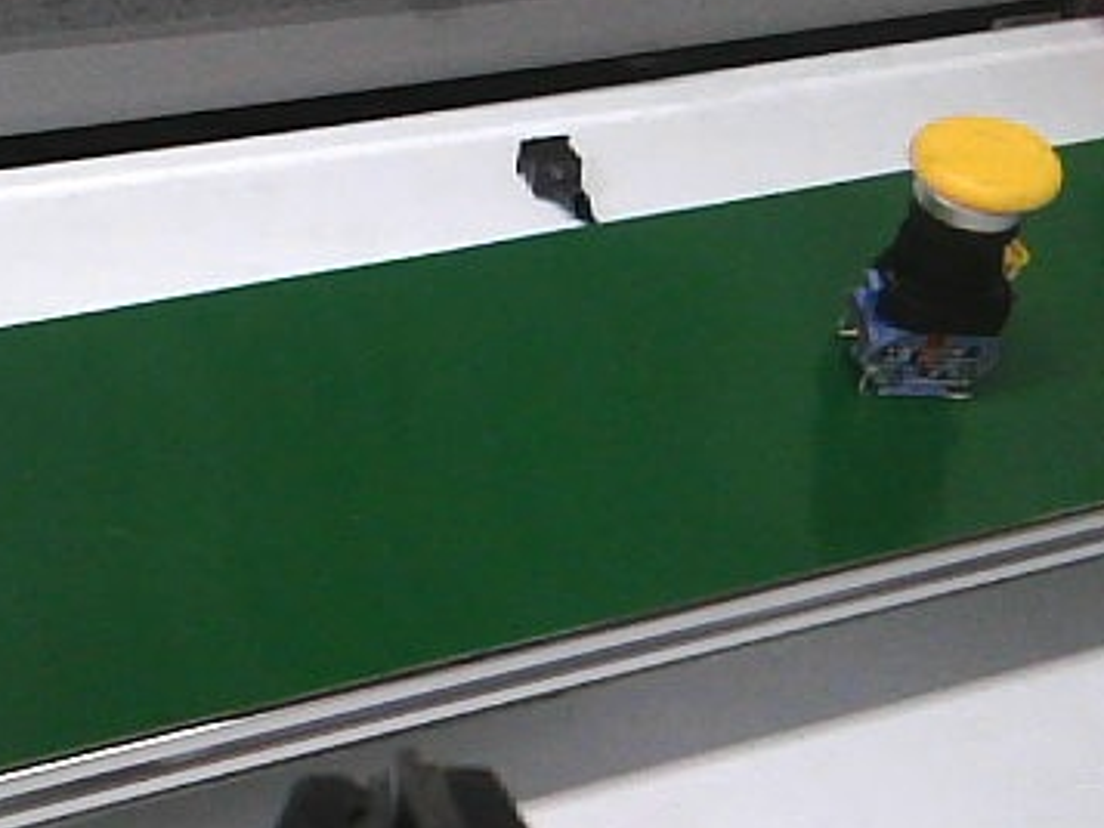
Q: Is the 20mm finger gap too small to fit the yellow button? True or false?
A: true
Q: If we moved the yellow button instead of the camera, which way sideways would it need to go to be horizontally centred in the photo?
A: left
